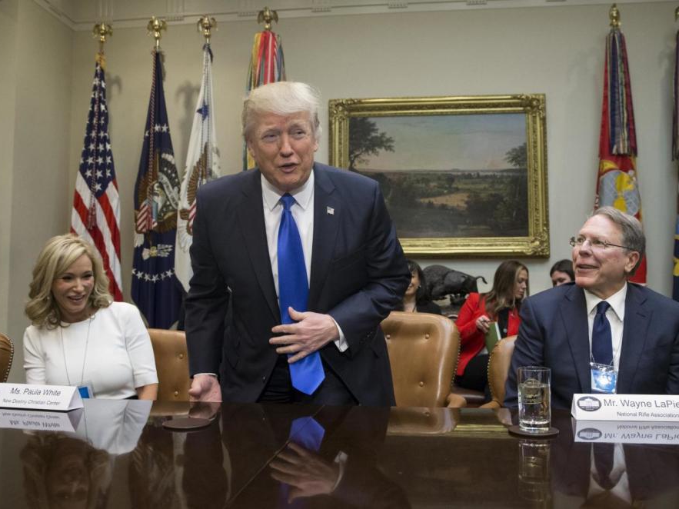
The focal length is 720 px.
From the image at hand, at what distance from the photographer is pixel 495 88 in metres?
6.41

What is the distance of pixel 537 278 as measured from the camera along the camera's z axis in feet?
20.6

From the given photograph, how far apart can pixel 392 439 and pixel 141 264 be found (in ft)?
16.7

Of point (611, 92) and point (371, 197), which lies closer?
point (371, 197)

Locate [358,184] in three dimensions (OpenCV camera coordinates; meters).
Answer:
(0.06, -0.23, 2.36)

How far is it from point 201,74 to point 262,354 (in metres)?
5.10

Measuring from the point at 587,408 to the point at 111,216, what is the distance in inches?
207

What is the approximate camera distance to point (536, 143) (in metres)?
6.24

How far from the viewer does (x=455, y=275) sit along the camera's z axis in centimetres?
606

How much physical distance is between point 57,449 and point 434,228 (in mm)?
5205

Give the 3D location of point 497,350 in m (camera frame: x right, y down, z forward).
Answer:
(0.60, 0.36, 2.71)

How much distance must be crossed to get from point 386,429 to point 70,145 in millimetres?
6122

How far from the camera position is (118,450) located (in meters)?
1.38

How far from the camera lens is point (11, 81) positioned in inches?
235

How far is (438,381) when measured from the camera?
2777mm

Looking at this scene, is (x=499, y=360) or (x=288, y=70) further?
(x=288, y=70)

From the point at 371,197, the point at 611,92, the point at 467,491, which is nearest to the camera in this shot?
the point at 467,491

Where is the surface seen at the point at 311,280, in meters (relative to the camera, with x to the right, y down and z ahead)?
(-0.08, 0.08, 2.20)

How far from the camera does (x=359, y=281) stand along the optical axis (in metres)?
2.31

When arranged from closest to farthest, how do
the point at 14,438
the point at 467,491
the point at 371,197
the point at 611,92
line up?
the point at 467,491 < the point at 14,438 < the point at 371,197 < the point at 611,92

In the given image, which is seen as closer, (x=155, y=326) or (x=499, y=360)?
(x=499, y=360)

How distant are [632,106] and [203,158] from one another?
12.0 feet

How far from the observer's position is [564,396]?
2303mm
